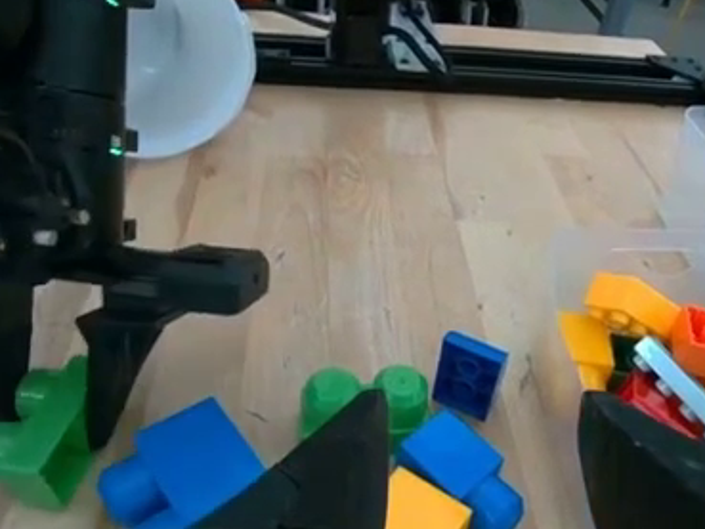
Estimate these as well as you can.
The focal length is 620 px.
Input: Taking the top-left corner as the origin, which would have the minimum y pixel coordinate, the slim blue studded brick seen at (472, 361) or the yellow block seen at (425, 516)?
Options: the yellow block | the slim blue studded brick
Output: the slim blue studded brick
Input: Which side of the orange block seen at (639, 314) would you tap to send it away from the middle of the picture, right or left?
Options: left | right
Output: left
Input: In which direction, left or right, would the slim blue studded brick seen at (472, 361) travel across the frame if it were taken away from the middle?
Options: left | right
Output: right
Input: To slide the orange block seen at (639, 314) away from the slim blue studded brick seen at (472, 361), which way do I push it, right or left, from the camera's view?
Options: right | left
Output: right
